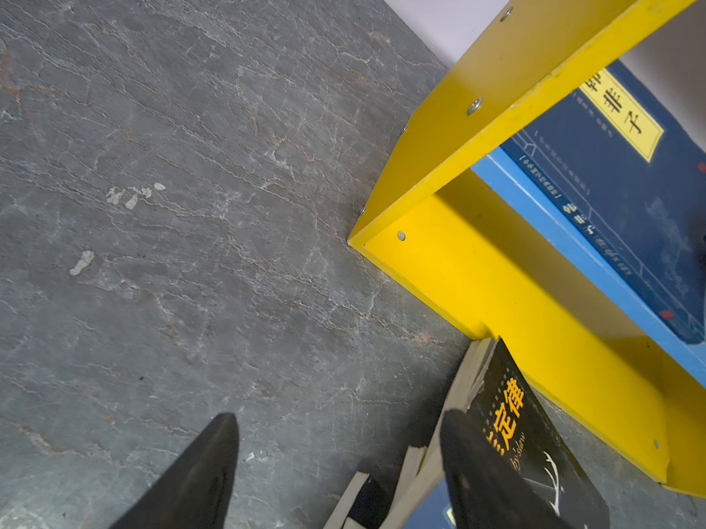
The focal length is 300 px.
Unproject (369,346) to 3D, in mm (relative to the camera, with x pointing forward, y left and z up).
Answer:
(264, -13, -66)

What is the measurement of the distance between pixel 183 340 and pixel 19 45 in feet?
0.751

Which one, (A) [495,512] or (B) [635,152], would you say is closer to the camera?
(A) [495,512]

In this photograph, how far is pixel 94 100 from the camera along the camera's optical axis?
209mm

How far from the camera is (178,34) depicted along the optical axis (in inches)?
10.10

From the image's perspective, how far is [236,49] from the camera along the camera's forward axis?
28.1cm

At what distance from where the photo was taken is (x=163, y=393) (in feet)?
0.608

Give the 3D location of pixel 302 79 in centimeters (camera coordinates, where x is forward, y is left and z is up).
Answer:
(31.1, 5.4, 18.2)

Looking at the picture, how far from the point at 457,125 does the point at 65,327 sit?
0.871 ft

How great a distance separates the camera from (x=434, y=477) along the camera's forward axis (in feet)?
0.676

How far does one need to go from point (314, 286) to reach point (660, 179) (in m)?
0.255

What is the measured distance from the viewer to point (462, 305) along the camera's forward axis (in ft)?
1.029

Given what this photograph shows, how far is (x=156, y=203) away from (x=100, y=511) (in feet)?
0.582

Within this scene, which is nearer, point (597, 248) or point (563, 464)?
point (597, 248)

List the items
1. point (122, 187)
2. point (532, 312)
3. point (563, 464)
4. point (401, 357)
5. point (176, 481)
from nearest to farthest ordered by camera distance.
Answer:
point (176, 481) < point (122, 187) < point (401, 357) < point (563, 464) < point (532, 312)

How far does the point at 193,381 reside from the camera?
19.5 centimetres

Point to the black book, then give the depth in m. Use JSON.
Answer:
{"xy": [515, 440], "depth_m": 0.275}

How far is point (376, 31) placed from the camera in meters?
0.393
